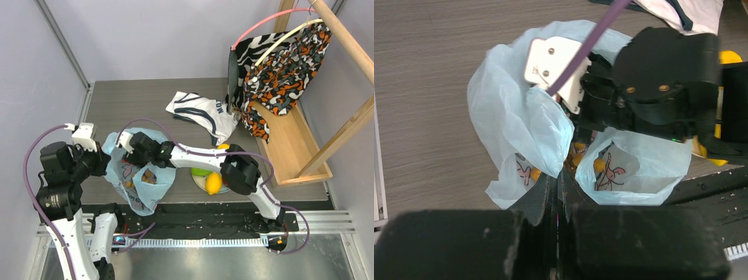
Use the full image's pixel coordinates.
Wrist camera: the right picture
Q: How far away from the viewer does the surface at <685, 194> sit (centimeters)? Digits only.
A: 47.3
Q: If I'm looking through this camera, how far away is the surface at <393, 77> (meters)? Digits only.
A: 0.423
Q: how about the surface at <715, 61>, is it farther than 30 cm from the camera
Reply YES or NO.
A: NO
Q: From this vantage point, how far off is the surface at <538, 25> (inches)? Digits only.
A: 18.8
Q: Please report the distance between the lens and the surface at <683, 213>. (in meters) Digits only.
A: 0.034
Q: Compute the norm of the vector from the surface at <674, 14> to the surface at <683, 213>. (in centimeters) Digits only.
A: 60.7
